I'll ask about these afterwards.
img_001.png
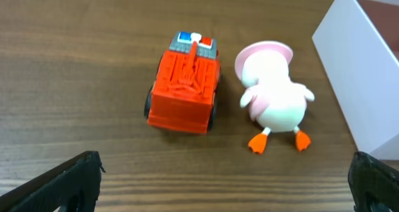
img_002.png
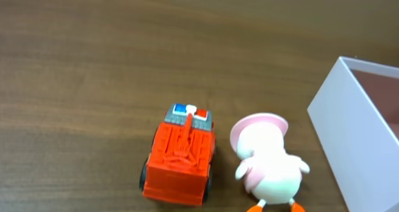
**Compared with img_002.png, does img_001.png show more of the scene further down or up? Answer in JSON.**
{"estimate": "down"}

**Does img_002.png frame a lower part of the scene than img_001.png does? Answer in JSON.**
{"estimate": "no"}

